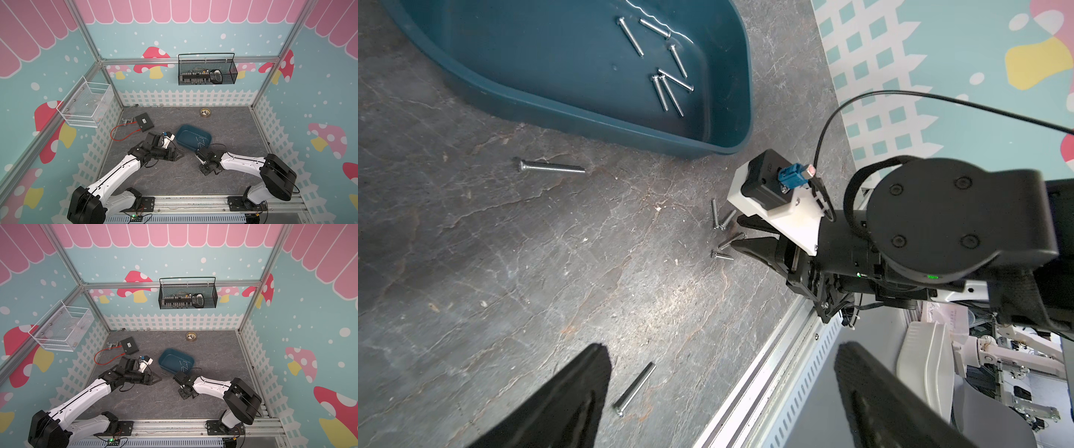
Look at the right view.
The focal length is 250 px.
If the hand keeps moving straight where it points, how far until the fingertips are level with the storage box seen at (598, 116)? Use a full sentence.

The forward distance from the fingertips along the tool axis to the storage box seen at (598, 116) is 10.4 centimetres.

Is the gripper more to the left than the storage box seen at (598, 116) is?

no

